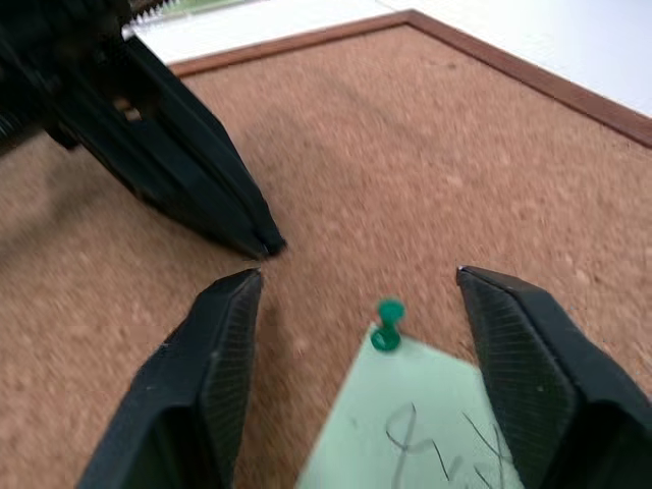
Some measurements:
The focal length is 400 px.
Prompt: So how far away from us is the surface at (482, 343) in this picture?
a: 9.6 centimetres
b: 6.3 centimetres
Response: a: 9.6 centimetres

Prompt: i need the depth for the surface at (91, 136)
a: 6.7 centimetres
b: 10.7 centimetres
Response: b: 10.7 centimetres

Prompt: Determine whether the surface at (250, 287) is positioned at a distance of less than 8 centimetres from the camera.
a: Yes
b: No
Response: b: No

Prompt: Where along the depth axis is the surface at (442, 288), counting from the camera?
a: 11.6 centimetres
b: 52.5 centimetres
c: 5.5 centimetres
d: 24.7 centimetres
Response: a: 11.6 centimetres

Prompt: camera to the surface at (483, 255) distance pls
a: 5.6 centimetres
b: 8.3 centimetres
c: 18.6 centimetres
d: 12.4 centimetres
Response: d: 12.4 centimetres

